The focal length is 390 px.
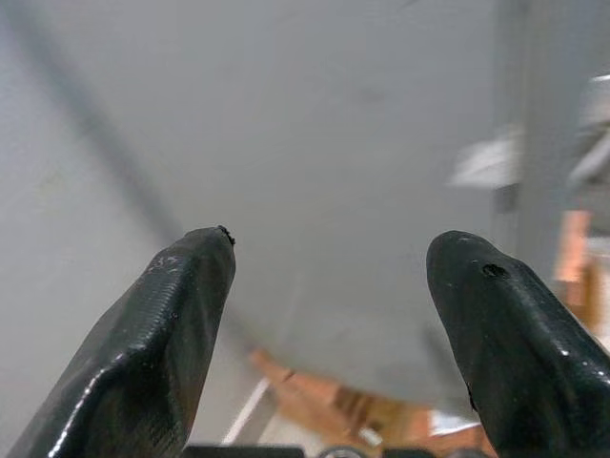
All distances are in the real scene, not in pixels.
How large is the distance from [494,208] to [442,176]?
4.6 centimetres

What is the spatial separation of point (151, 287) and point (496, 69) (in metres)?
0.24

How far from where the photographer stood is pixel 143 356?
0.06 metres

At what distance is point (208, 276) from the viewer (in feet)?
0.26

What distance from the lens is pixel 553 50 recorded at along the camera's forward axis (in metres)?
0.21

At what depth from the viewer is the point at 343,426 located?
72.8 cm

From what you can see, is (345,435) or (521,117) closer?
(521,117)

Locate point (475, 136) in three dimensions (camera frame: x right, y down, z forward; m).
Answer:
(0.113, -0.062, 0.260)

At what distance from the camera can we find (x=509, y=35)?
0.21 meters

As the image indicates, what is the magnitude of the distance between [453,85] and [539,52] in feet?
0.16

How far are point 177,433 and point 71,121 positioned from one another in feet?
1.72

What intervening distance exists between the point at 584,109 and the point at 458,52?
80mm

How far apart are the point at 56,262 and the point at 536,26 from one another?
1.796 ft

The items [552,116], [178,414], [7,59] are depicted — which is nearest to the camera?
[178,414]

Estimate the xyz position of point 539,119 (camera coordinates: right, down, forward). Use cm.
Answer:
(14.4, -6.8, 23.7)

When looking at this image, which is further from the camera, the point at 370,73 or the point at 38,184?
the point at 38,184

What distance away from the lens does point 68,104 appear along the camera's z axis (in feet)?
1.55

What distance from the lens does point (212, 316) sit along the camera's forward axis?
82 mm

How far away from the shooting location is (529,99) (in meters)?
0.23

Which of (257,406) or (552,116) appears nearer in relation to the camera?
(552,116)

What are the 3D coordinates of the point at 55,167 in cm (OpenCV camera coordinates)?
(-31.2, -7.6, 47.1)

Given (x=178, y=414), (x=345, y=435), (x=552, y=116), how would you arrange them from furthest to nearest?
(x=345, y=435), (x=552, y=116), (x=178, y=414)

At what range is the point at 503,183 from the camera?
27.4 cm
